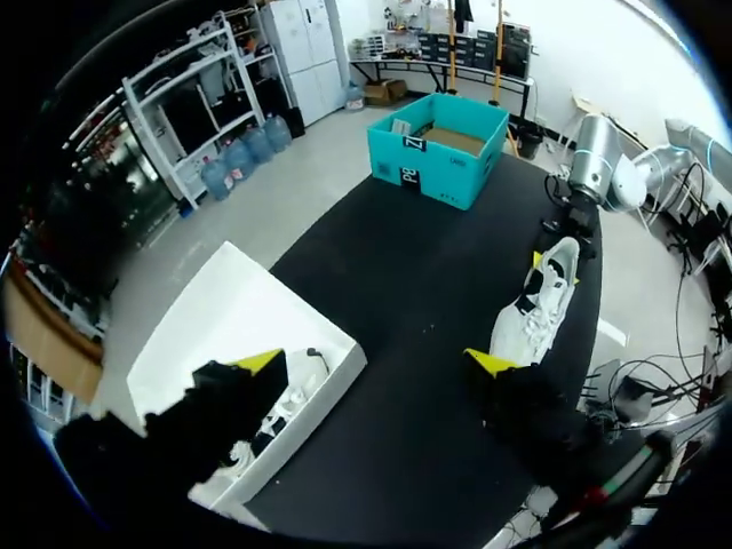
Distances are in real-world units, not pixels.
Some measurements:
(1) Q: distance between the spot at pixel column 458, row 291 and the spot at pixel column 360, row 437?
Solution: 0.314 meters
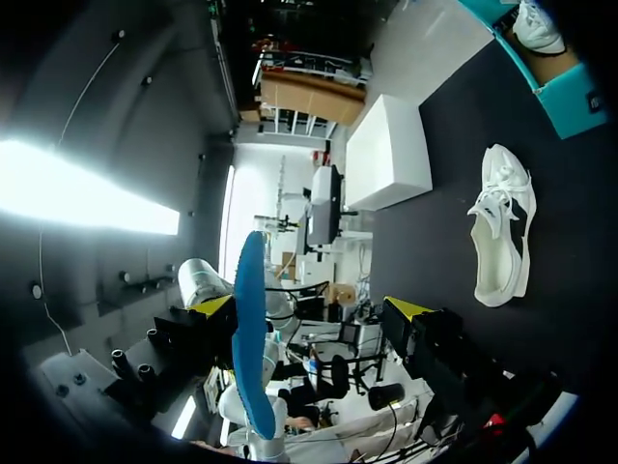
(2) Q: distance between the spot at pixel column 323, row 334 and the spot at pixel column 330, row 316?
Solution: 0.418 meters
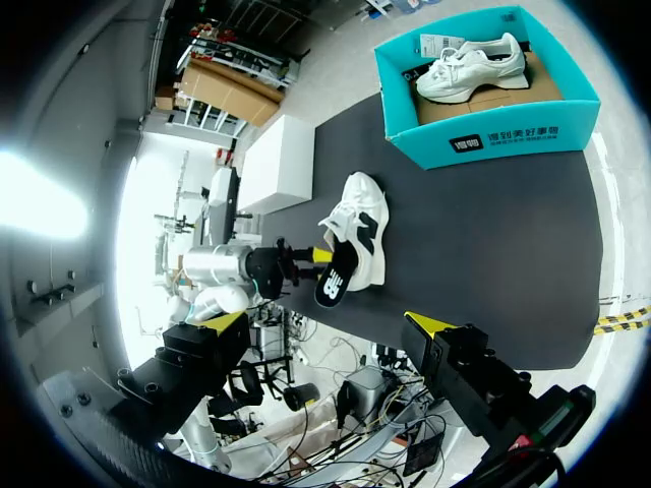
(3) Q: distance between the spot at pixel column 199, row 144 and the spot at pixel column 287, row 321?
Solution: 4.362 meters
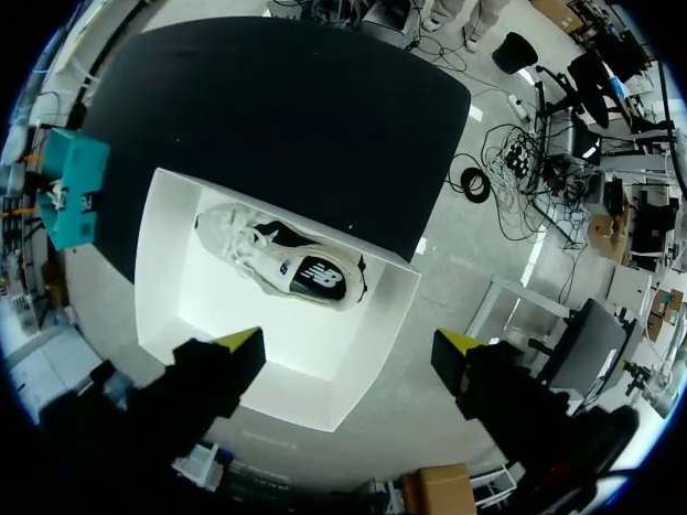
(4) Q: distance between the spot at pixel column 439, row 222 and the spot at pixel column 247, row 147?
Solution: 1.064 meters
